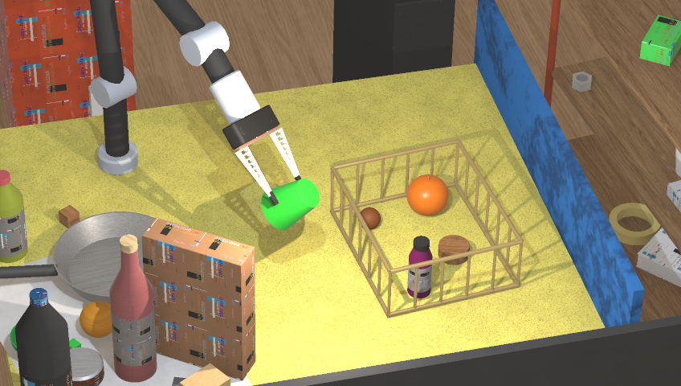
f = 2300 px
What depth would a depth sensor at the camera report for the can at (86, 367)? (Unit: feet)
Answer: About 13.3 ft
I'd like the distance from the camera to the point at (633, 370). (Unit: feet)
Answer: About 12.6 ft
depth of the cylinder at (453, 248)
(Unit: feet)
Answer: About 14.2 ft
